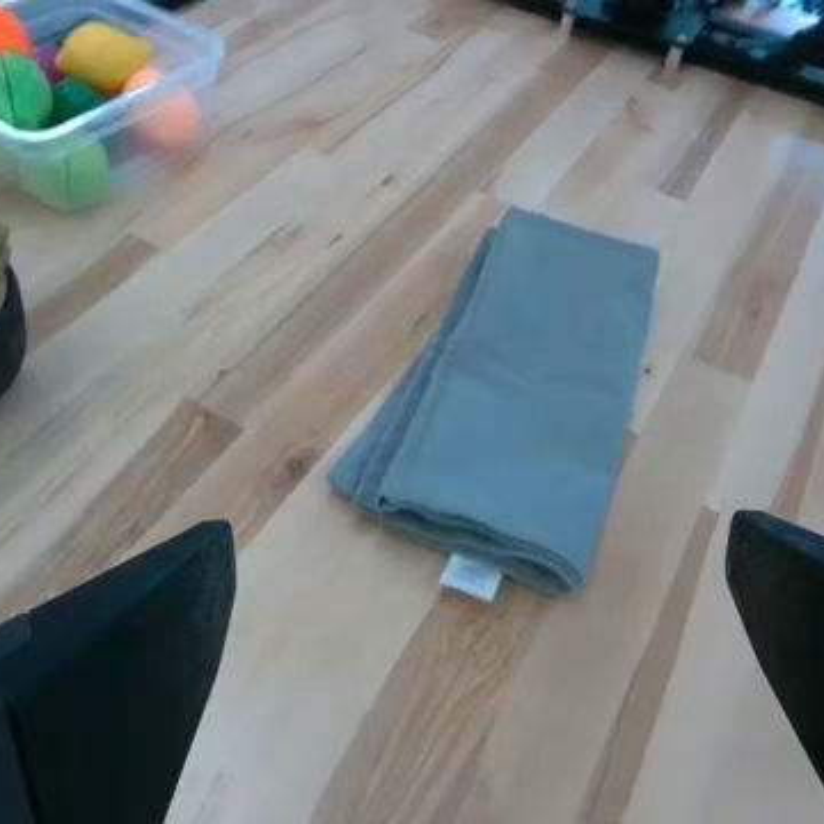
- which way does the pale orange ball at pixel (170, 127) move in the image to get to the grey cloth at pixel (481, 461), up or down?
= down
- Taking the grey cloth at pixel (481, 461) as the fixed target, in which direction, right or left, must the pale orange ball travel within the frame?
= right
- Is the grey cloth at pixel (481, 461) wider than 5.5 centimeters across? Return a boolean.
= true
